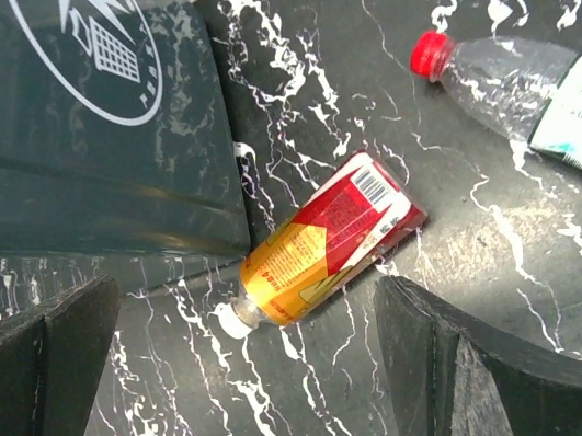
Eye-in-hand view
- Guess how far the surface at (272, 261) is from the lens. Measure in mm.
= 354
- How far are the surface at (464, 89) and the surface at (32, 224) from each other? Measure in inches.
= 11.4
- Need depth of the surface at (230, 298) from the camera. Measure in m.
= 0.440
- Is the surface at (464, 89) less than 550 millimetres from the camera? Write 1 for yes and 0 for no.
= 1
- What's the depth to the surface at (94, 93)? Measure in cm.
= 26.4
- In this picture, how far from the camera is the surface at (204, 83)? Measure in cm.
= 42.1
